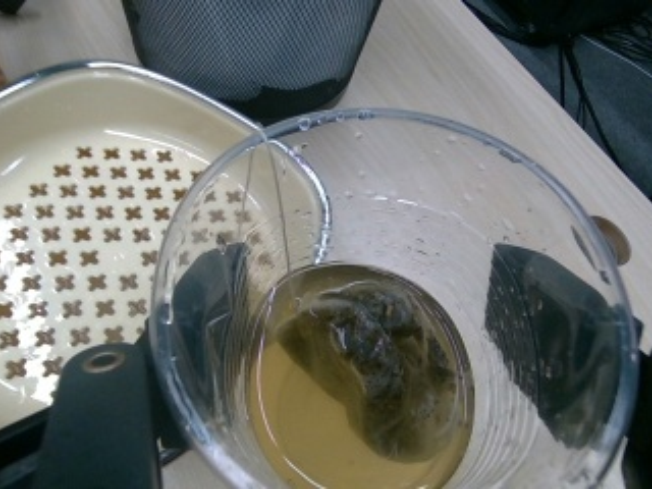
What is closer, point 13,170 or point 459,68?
point 13,170

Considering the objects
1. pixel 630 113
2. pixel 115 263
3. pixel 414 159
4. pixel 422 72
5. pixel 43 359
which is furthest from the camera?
pixel 630 113

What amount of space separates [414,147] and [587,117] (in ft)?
5.491

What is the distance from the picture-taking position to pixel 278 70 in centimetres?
32.3

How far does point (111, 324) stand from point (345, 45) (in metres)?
0.262

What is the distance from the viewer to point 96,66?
0.185m

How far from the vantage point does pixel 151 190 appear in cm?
19.2

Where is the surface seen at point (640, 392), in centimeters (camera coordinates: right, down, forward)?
(4.9, 2.3, 6.8)

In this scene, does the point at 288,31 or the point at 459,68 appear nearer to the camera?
the point at 288,31

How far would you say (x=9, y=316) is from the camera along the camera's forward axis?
0.157m

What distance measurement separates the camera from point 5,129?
17.4 cm

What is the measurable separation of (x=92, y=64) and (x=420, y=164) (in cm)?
15.0

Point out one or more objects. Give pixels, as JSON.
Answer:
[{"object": "glass", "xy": [388, 204]}, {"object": "tea bag", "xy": [371, 371]}]

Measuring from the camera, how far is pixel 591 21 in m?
1.645

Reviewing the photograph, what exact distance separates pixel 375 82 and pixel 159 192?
282mm

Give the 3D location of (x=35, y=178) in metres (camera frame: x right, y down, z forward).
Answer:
(-0.121, -0.028, 0.184)

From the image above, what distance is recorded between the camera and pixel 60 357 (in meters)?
0.154

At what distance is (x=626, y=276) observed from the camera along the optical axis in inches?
14.33
